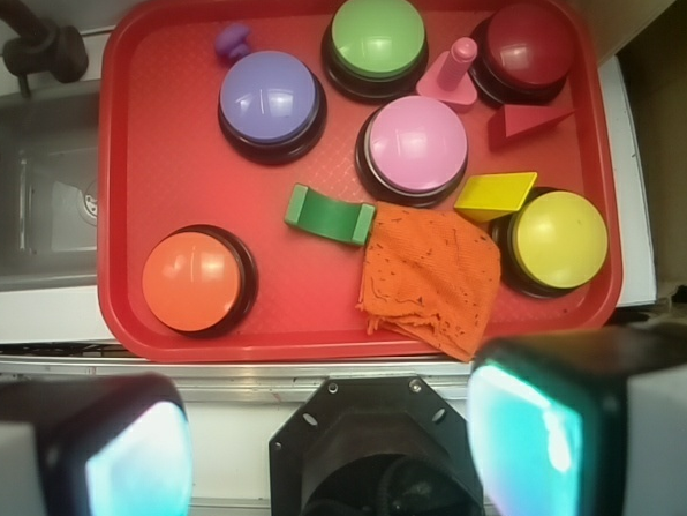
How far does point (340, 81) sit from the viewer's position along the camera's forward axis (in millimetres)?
297

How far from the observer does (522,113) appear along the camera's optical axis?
0.282m

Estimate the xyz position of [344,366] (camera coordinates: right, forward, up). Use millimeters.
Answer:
(0, 282, -81)

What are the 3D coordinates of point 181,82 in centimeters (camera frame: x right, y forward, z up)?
(-13.3, 30.3, 14.4)

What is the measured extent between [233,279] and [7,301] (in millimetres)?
198

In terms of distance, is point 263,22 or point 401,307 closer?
point 401,307

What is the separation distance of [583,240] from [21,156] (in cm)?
45.1

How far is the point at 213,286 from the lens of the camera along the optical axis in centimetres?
26.1

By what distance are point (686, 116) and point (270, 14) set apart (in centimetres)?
36.0

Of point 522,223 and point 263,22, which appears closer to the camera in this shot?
point 522,223

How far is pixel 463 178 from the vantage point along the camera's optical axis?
1.012 ft

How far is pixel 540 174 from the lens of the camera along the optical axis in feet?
1.029

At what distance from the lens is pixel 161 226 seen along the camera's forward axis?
0.955 ft

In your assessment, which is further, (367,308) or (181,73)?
(181,73)

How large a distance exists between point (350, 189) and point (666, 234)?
28.3 centimetres

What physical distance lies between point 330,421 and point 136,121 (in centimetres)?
27.7

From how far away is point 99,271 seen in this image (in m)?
0.273

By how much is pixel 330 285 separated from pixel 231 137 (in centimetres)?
13.5

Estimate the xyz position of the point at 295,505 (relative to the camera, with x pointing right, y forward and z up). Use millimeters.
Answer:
(-34, 258, -174)

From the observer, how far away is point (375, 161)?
272mm

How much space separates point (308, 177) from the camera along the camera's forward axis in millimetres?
301
